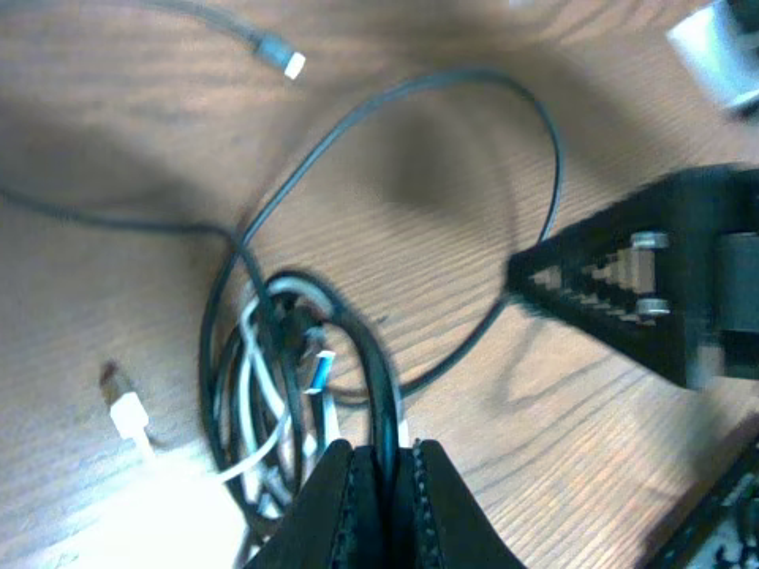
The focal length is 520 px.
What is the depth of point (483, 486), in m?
0.318
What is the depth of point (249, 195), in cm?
28.1
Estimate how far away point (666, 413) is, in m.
0.412
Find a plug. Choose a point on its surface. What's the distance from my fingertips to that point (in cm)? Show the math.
Where the fingertips would meet: at (381, 467), depth ≈ 9.5 cm
Plug: at (275, 49), depth ≈ 30.4 cm
Ahead = object depth - fingertip depth = 30.4 - 9.5 = 20.9 cm
Right of the fingertips ≈ -6.5 cm
Down from the fingertips ≈ -17.4 cm
Total distance = √(ahead² + right² + down²) = √(20.9² + (-6.5)² + (-17.4)²) = 28.0 cm
